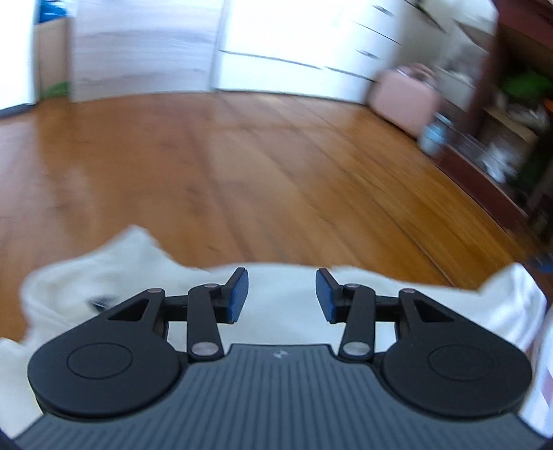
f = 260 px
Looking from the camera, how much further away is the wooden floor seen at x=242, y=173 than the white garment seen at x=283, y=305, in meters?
0.163 m
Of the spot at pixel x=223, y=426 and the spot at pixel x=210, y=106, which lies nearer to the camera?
the spot at pixel x=223, y=426
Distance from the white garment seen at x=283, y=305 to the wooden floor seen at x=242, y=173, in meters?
0.231 m
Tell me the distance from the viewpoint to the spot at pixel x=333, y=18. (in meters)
0.649 m
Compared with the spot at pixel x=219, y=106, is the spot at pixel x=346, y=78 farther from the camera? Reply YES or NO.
YES
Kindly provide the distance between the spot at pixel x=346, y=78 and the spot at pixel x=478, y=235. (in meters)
0.732 m
